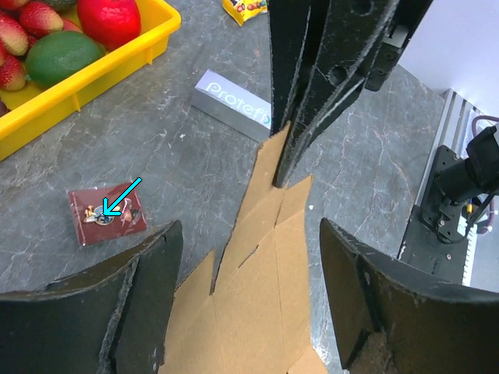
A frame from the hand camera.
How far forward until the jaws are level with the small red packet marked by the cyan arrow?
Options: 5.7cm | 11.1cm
11.1cm
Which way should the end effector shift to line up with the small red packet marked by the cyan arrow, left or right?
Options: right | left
left
